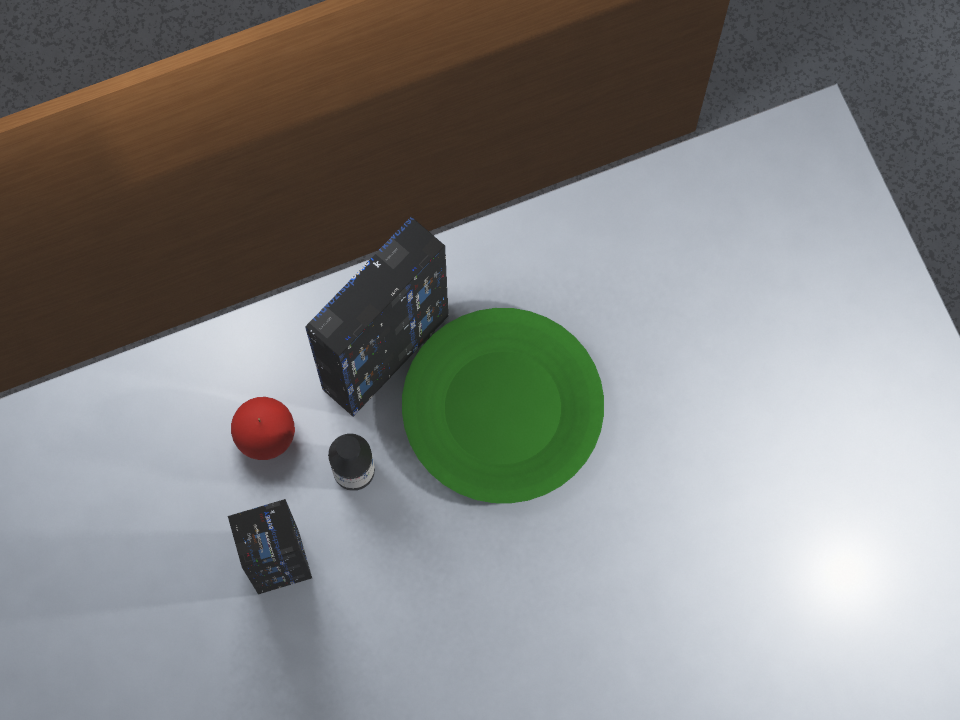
(1) What's the range from the camera to the box at (x=380, y=316)?
Solution: 2.49 metres
(2) Report the point-to-point distance between the spot at pixel (x=307, y=225) and the bottle at (x=351, y=461).
Solution: 0.93 metres
(3) Tell me the distance between the camera and the plate at (x=503, y=405).
Solution: 2.75 metres
(4) Estimate how far from the lens the bottle at (x=351, y=461) is.
Solution: 2.61 metres
(5) Depth of the spot at pixel (x=255, y=427) from the viewer?
Solution: 2.66 metres
